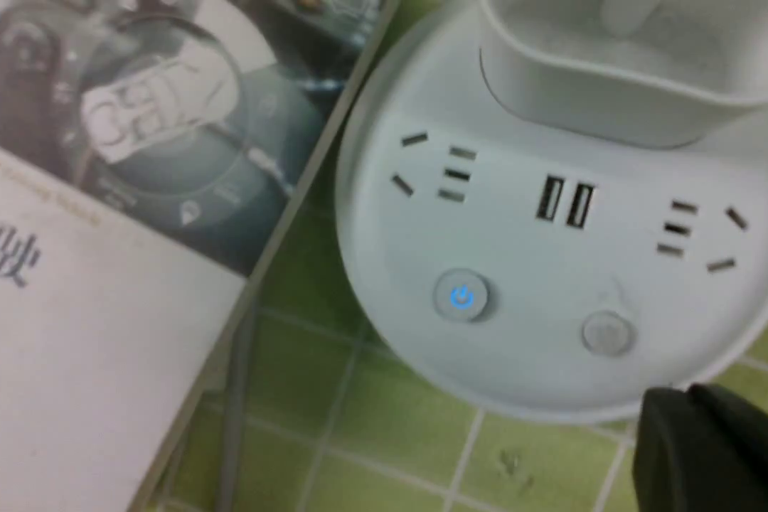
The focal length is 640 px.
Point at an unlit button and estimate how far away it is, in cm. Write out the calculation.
Pixel: (607, 333)
Edges: (583, 322), (629, 347)
Size in pixels = sqrt((629 - 583)**2 + (347 - 322)**2) = 52 px
Physical size ~ 1.6 cm
Distance from the camera = focal length * physical size / size in pixels = 640 * 1.6 / 52 = 19.7 cm
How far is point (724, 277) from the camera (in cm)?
18.7
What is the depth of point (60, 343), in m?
0.194
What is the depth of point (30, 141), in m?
0.190
